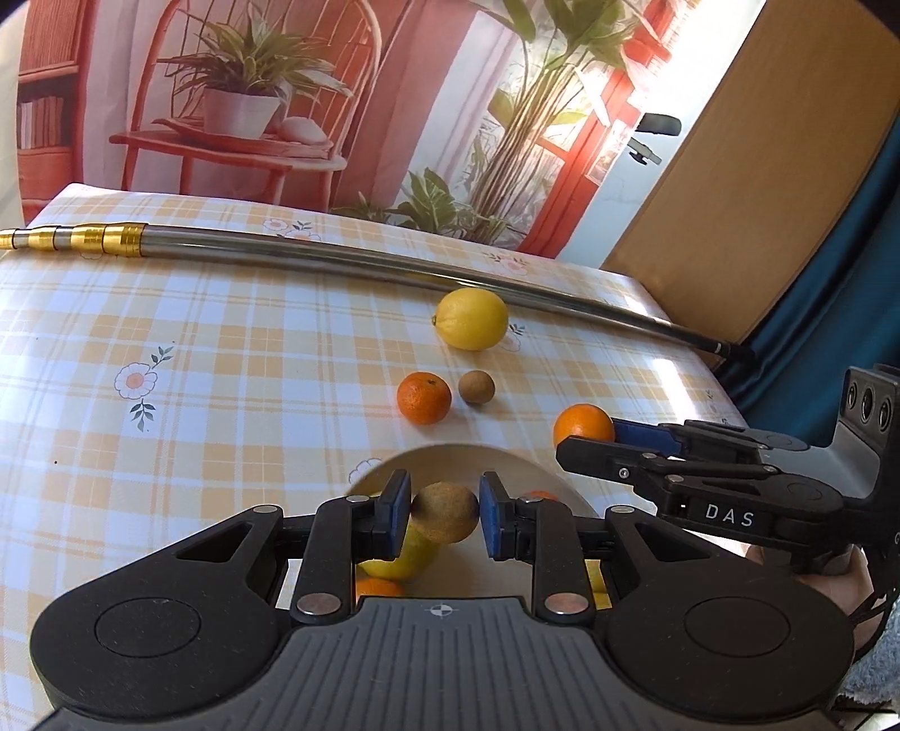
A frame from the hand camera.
Q1. xyz of the lemon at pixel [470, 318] relative to the camera, in cm, axes x right, y forward, z up.
A1. 2.3, 33.3, 4.9

